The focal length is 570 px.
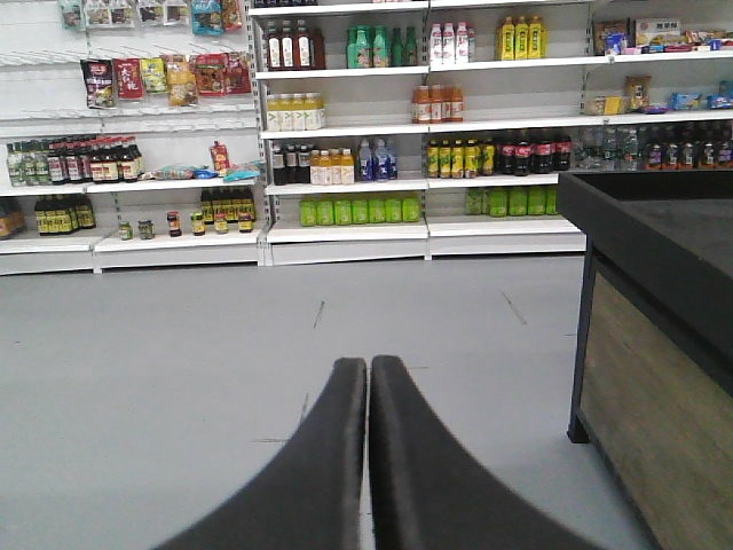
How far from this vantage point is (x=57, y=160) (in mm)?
3044

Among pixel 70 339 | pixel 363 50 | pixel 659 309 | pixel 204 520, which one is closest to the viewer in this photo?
pixel 204 520

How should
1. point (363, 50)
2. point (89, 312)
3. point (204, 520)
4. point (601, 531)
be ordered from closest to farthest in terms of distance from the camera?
point (204, 520), point (601, 531), point (89, 312), point (363, 50)

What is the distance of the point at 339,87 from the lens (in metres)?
3.133

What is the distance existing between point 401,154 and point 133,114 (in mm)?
1510

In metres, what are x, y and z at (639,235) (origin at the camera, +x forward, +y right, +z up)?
(1.003, 0.485, 0.039)

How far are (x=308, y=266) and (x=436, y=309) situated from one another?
34.67 inches

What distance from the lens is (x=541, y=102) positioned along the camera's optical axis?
315.6 centimetres

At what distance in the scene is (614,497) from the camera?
136.4cm

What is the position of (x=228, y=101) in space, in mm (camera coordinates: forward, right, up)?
(3164, -752, 870)

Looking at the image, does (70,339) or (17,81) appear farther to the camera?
(17,81)

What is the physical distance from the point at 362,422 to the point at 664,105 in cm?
352.1

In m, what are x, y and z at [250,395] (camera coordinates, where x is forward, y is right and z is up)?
(1.850, -0.369, -0.451)

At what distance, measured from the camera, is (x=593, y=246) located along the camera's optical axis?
1366 millimetres

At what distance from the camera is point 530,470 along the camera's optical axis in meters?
1.461

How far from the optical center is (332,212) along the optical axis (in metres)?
3.172

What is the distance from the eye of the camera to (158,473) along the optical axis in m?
1.507

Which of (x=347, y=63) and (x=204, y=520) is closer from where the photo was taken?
(x=204, y=520)

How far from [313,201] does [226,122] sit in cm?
66.9

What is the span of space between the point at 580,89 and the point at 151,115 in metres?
2.373

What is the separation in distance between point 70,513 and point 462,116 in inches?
98.02

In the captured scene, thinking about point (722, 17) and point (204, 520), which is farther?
point (722, 17)

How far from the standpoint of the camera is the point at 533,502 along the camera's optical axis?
1.356 m
